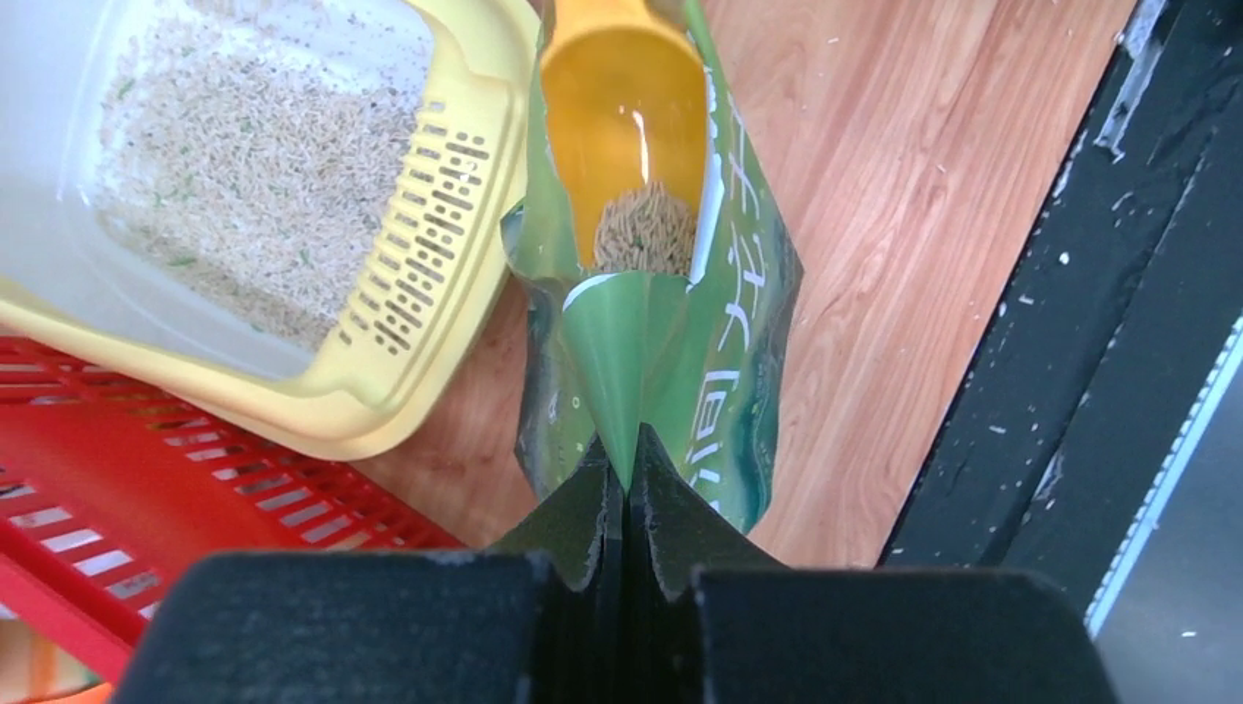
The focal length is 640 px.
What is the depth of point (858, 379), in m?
0.390
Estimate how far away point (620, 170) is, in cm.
18.1
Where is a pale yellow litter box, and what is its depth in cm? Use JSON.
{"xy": [334, 396], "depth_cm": 33.0}
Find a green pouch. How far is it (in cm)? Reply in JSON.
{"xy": [688, 373], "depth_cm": 16.3}
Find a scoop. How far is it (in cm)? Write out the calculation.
Position in the image: (623, 79)
Edge pixels: (549, 136), (706, 118)
Span in the image = sqrt((706 - 549)^2 + (136 - 118)^2) = 158 px
Physical span: about 4.5 cm
Depth = focal length * physical span / span in the image = 640 * 4.5 / 158 = 18.2 cm
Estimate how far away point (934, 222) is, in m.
0.376
